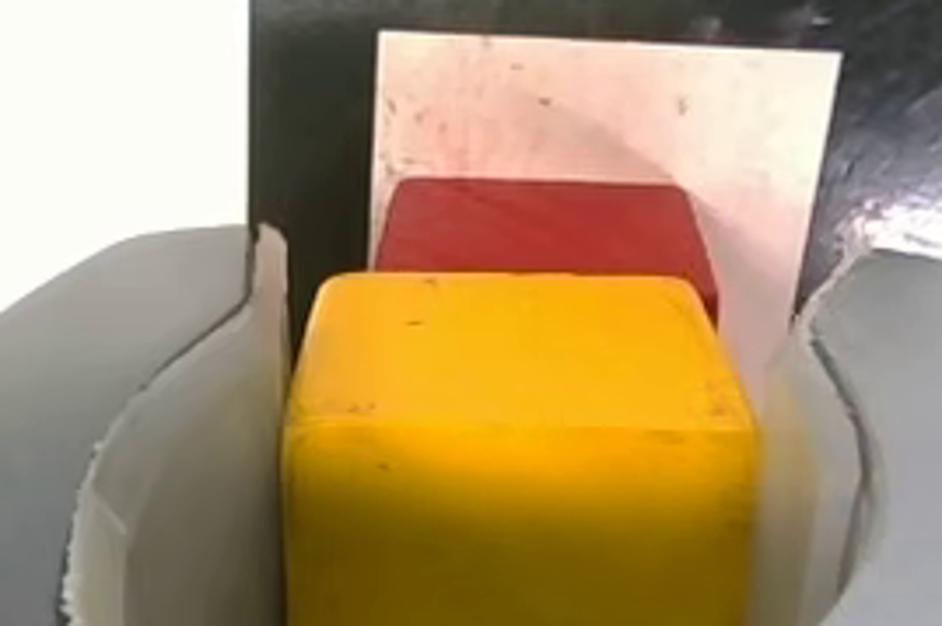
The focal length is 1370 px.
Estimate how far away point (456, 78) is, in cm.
18.9
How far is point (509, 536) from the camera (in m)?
0.109
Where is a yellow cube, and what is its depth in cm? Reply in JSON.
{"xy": [520, 456], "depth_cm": 10.8}
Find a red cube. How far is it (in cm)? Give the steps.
Position in the image: (442, 222)
Edges: (388, 207), (707, 254)
Size in pixels = sqrt((707 - 388)^2 + (254 - 207)^2) = 322 px
Physical size: about 4.2 cm
Depth = focal length * physical size / size in pixels = 1370 * 4.2 / 322 = 17.9 cm
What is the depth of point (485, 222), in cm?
17.9
